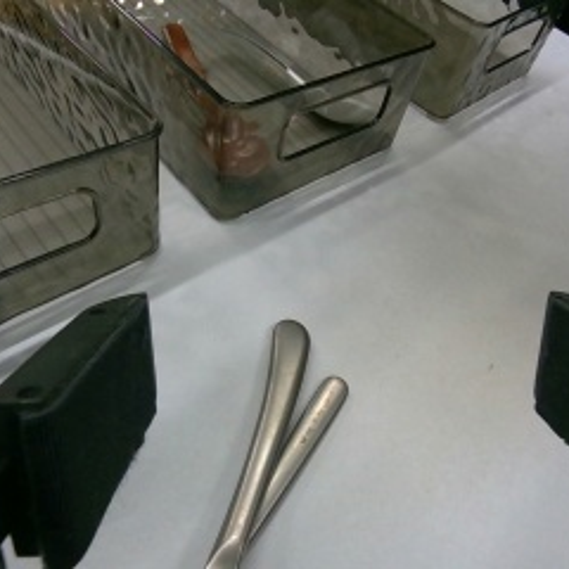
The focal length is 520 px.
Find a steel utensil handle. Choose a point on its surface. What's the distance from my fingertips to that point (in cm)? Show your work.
Where the fingertips would meet: at (349, 319), depth ≈ 11.4 cm
Steel utensil handle: at (318, 418), depth ≈ 22.8 cm
Forward = object depth - fingertip depth = 22.8 - 11.4 = 11.4 cm
Right of the fingertips ≈ -0.4 cm
Down from the fingertips ≈ 5.1 cm
Total distance = sqrt(forward^2 + right^2 + down^2) = sqrt(11.4^2 + (-0.4)^2 + 5.1^2) = 12.5 cm
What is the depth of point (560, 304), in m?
0.09
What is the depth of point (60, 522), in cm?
6.6
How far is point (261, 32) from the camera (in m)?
0.41
